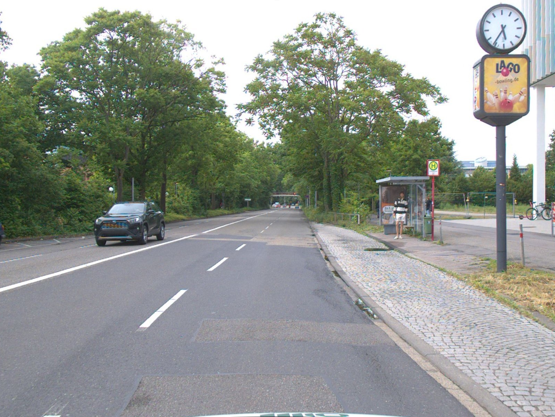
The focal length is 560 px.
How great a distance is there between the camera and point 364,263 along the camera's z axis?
15138 millimetres

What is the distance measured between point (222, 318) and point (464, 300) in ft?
13.2

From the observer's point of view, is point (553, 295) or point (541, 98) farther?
point (541, 98)

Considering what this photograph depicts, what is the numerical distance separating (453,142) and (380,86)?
14341 millimetres

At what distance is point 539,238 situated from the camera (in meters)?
20.4

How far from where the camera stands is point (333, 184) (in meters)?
47.8

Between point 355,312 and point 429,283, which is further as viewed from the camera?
point 429,283

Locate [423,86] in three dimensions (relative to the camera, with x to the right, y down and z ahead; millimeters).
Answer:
(10942, -8739, 42128)

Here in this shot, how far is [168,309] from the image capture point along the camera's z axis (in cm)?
819

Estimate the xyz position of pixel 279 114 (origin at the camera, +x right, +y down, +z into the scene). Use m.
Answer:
(0.18, -8.49, 53.17)

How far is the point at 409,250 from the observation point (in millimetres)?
18291

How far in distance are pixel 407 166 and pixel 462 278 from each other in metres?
54.3

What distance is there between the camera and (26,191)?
1073 inches

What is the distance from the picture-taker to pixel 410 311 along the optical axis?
839 cm

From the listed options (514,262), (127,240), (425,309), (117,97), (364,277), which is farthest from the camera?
(117,97)

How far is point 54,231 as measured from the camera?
29.3 meters

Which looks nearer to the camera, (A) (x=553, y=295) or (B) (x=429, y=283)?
(A) (x=553, y=295)

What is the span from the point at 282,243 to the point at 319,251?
11.8 feet

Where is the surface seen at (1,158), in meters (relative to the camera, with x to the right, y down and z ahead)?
(-11.77, -2.01, 23.85)

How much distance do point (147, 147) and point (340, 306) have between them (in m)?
38.7

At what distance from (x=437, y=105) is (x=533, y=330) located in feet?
130

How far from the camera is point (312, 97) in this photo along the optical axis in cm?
4899

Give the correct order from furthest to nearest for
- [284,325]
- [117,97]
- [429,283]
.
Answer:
[117,97] → [429,283] → [284,325]
